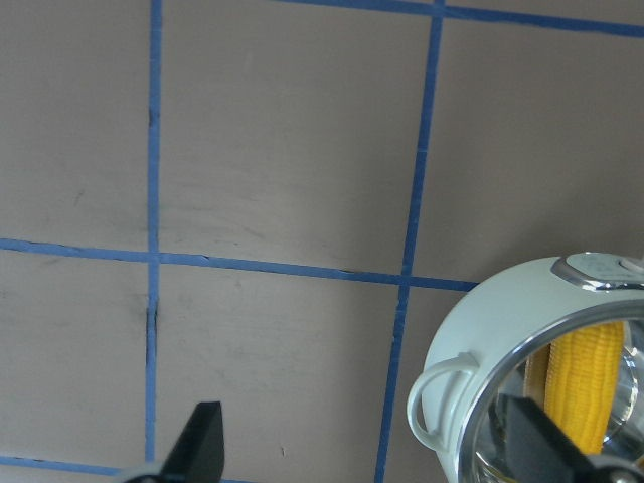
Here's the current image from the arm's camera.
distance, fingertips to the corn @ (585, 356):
27.1 cm
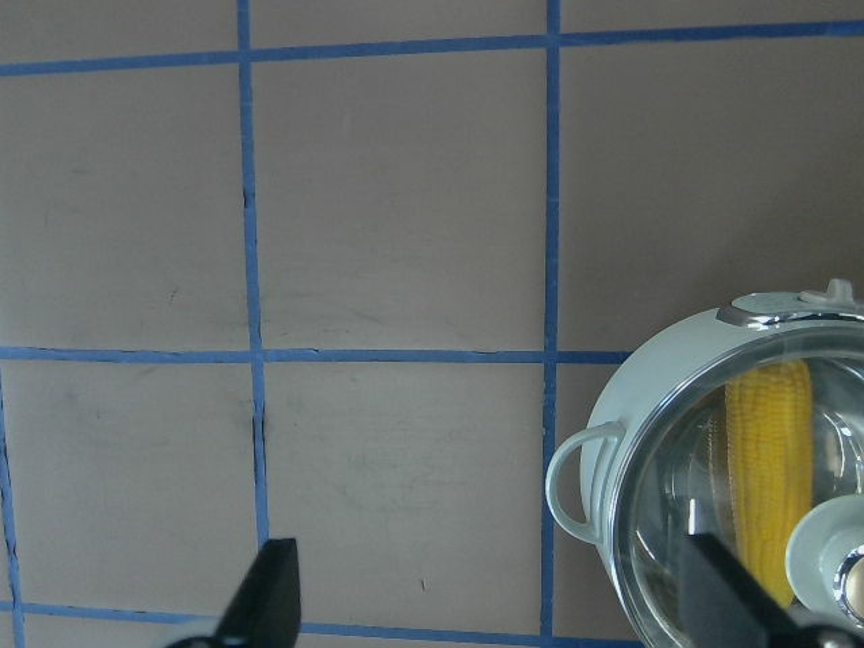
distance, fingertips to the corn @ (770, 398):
29.3 cm
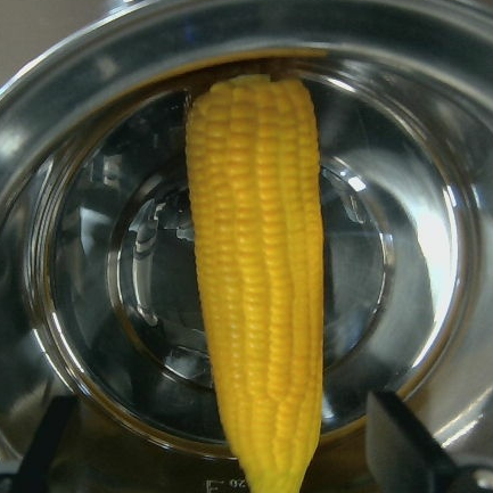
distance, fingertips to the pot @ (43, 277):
9.8 cm
